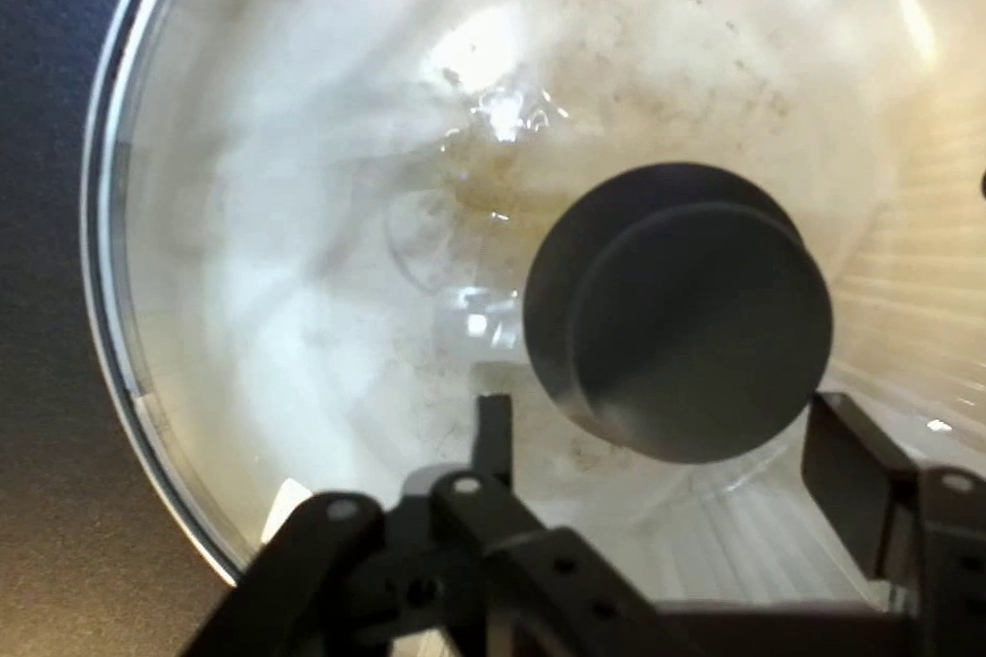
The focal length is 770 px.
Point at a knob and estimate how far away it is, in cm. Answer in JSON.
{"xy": [702, 332], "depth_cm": 14.8}
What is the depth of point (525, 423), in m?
0.27
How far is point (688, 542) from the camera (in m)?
0.28
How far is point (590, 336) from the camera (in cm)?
14.7
